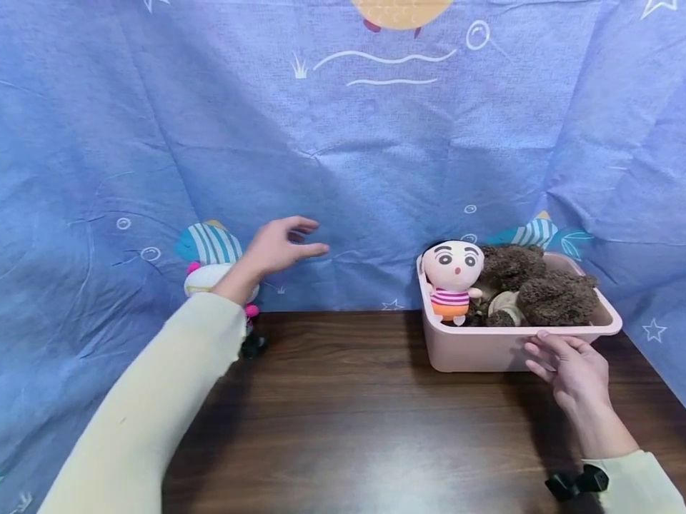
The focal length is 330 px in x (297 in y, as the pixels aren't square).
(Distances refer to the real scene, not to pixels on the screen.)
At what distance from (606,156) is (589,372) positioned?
1.190 ft

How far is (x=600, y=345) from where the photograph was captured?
2.175 ft

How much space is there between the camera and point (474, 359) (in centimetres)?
57.6

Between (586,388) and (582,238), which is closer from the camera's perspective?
(586,388)

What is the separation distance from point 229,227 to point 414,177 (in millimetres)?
347

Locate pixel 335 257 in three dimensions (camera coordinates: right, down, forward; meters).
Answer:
(-0.014, 0.001, 0.665)

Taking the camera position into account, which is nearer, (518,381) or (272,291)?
(518,381)

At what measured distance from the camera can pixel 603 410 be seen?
0.380 metres

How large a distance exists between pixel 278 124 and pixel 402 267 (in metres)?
0.378

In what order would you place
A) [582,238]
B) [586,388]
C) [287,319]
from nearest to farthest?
1. [586,388]
2. [582,238]
3. [287,319]

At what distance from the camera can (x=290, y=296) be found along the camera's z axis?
0.739 meters

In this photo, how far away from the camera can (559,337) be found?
46.4cm

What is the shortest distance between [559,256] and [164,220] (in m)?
0.765

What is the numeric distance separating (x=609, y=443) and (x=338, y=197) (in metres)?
0.520

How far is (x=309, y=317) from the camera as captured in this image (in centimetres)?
77.3

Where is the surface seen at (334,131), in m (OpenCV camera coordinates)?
(-0.011, -0.203, 0.490)

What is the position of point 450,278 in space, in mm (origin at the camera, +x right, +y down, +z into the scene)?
(197, 45, 589)

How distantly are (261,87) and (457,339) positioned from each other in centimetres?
50.3

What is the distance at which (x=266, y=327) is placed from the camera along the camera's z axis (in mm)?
744

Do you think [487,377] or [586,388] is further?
[487,377]

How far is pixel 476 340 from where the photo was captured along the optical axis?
54.1 centimetres

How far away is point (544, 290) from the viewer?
48.0 cm

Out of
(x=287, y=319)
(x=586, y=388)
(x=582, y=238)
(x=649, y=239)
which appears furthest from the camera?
(x=287, y=319)
